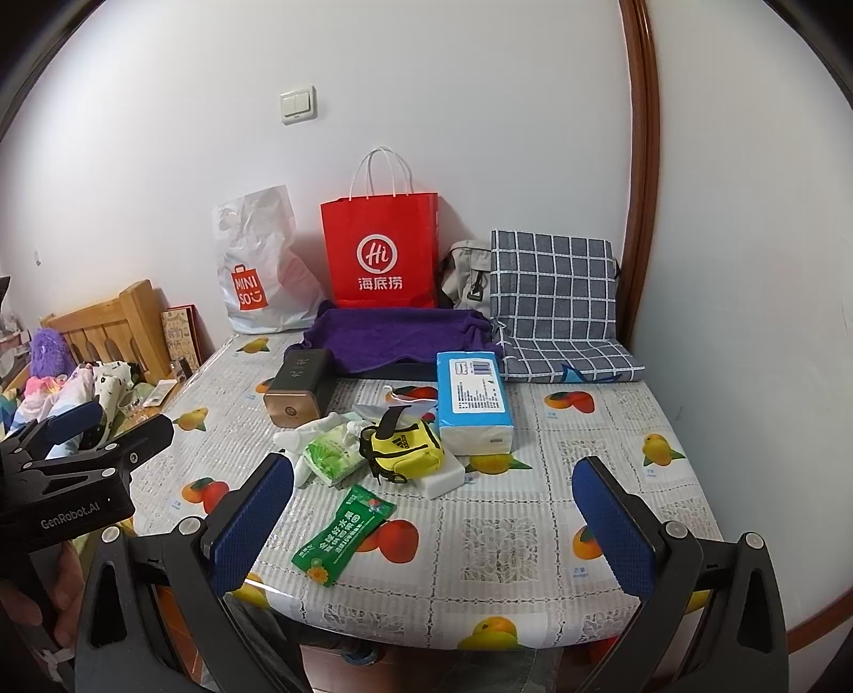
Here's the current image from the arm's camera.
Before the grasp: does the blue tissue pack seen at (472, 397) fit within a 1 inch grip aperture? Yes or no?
no
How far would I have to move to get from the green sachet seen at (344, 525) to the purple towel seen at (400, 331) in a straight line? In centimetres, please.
approx. 43.1 centimetres
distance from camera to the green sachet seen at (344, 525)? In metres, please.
approx. 0.317 metres
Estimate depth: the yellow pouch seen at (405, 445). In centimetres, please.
approx. 36.4 centimetres
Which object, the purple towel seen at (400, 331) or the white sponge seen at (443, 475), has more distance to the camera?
the purple towel
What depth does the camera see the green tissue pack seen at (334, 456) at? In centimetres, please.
approx. 36.3 centimetres
